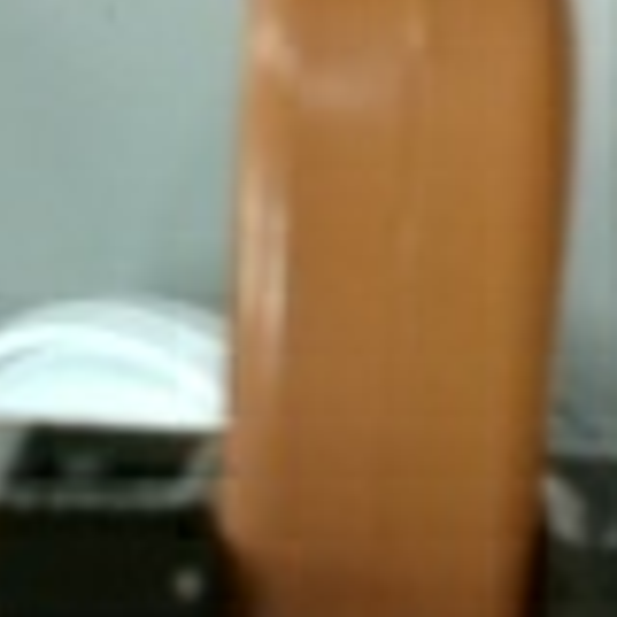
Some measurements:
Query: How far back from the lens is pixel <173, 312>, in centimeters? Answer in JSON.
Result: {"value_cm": 26.6}
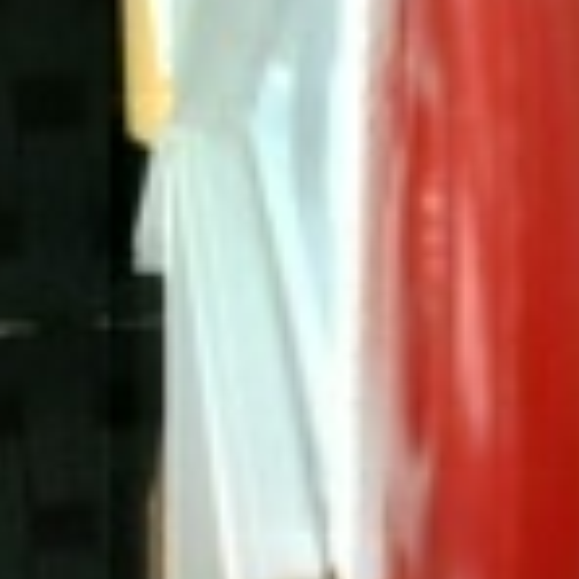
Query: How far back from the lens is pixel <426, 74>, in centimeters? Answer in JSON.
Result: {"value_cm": 5.8}
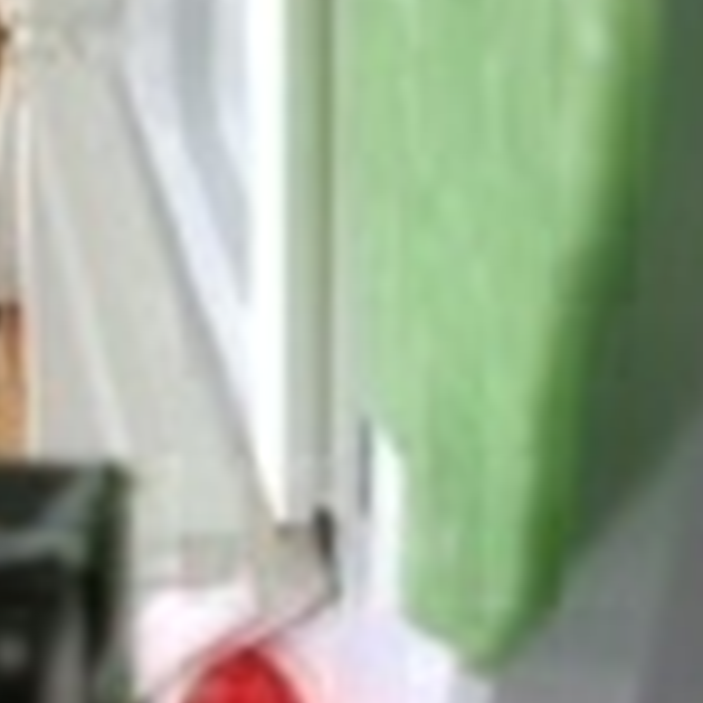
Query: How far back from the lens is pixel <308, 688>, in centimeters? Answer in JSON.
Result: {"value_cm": 15.0}
